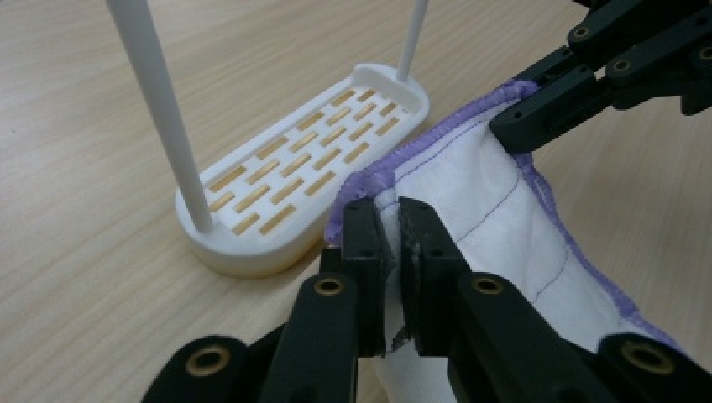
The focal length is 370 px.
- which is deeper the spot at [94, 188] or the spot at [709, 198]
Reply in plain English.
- The spot at [709, 198] is the more distant one.
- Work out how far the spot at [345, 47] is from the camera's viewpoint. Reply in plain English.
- Approximately 0.29m.
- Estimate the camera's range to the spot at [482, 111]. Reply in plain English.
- Looks like 0.15m.
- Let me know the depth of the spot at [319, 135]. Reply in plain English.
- Around 0.22m.
